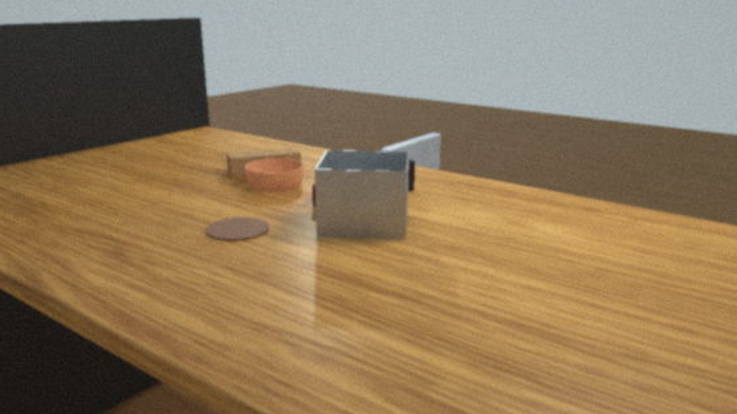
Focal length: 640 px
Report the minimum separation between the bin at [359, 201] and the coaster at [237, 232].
7.2 cm
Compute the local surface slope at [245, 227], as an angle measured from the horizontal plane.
0 degrees
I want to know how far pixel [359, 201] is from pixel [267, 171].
35.3 cm
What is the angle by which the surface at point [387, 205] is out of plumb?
0 degrees
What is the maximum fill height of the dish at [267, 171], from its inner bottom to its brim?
3.4 cm
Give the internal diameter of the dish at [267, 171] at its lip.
9.9 cm
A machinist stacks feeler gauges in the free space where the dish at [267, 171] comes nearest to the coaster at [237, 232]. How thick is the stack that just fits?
13.6 cm
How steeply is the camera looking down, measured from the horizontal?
18 degrees
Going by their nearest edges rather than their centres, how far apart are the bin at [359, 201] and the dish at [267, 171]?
12.7 cm
